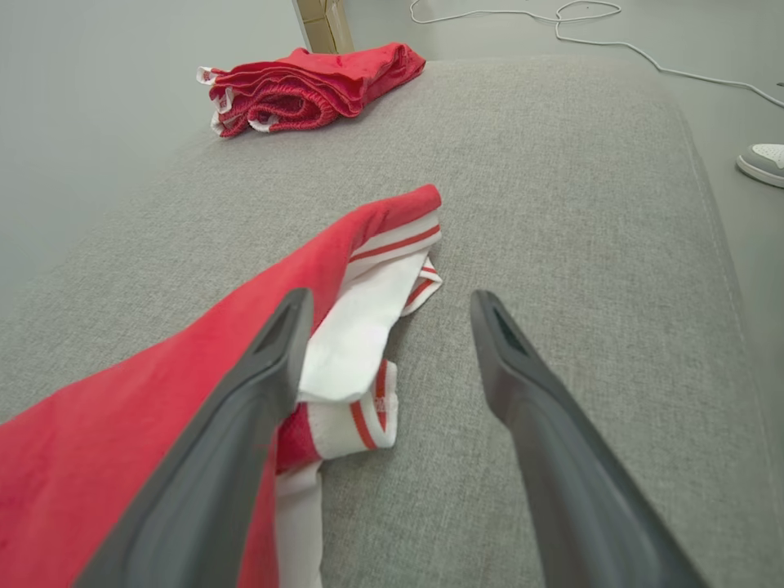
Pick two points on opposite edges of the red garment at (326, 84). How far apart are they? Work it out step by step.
Real span ≈ 20.8 cm
Opposite edges: (216, 106), (423, 65)
Span in pixels = √((423 − 216)² + (106 − 65)²) = 211 px
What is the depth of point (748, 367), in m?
0.166
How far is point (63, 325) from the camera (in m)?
0.226
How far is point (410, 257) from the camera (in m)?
0.189
